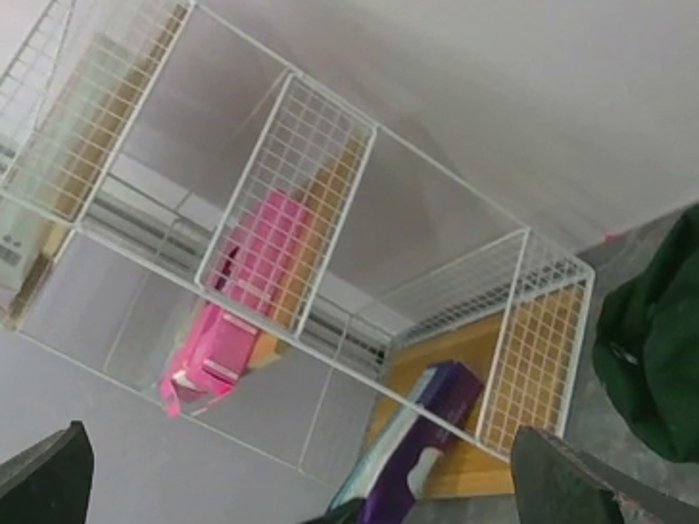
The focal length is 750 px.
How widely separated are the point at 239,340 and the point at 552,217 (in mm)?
319

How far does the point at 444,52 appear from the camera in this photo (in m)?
0.575

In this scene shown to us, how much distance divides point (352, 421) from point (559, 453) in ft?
2.786

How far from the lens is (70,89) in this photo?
0.540 m

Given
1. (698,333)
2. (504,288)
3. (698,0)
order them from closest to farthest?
(698,333) → (698,0) → (504,288)

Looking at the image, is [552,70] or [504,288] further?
[504,288]

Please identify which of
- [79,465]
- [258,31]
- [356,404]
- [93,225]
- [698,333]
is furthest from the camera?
[356,404]

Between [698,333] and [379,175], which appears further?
[379,175]

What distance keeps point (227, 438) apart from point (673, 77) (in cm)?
59.9

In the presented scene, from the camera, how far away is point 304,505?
89.3 cm

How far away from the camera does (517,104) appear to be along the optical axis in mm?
597

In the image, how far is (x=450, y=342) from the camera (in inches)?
31.93

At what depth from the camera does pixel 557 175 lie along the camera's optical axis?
64.8 cm

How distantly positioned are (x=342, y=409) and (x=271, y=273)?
1.533 feet

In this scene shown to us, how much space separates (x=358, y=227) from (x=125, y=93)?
32.4 cm

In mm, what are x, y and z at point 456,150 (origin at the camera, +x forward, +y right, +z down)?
(659, 90, -93)

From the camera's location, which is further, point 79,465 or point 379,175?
point 379,175

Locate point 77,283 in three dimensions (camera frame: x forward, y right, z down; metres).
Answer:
(0.847, -0.311, 0.024)

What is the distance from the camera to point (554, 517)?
125 mm

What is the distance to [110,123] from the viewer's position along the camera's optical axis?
0.507 m

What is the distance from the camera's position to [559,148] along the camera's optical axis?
2.041 feet

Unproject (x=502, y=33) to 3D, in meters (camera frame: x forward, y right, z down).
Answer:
(0.548, 0.106, -0.158)

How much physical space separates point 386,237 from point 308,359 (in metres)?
0.242
